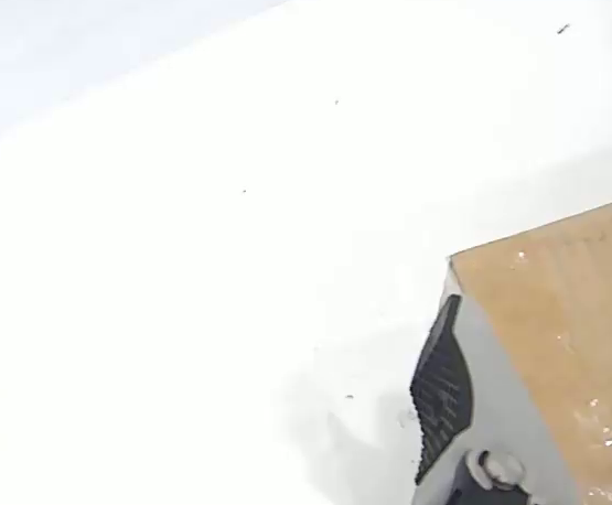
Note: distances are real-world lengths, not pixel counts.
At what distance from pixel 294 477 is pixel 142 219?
254mm

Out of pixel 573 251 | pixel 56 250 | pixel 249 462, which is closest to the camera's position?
pixel 573 251

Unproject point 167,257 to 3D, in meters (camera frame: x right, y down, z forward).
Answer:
(-0.120, 0.004, 0.456)

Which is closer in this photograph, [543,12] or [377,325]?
[377,325]

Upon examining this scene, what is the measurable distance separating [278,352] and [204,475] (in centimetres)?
10.7

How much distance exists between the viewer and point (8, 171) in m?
0.523

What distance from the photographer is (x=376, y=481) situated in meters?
0.369

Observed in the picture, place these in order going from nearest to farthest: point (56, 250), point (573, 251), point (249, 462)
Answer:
1. point (573, 251)
2. point (249, 462)
3. point (56, 250)

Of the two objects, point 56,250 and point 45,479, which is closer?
point 45,479

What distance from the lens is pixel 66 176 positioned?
0.507 metres

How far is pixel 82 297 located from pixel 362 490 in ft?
0.910

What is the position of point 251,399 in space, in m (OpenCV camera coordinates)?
(-0.039, 0.111, 0.401)

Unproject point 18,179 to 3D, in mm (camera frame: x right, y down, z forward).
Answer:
(-304, -81, 518)

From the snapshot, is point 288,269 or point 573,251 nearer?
point 573,251

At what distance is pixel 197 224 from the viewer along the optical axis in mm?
463

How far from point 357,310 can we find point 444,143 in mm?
149

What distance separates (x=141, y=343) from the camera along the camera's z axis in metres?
0.430

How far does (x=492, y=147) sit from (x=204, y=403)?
29.1cm

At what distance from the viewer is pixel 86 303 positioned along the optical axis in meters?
0.452

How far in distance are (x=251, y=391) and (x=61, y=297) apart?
20.2 cm

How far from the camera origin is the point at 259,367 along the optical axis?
0.409m

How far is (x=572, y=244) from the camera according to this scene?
0.249m

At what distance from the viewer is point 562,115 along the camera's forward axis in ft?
1.460
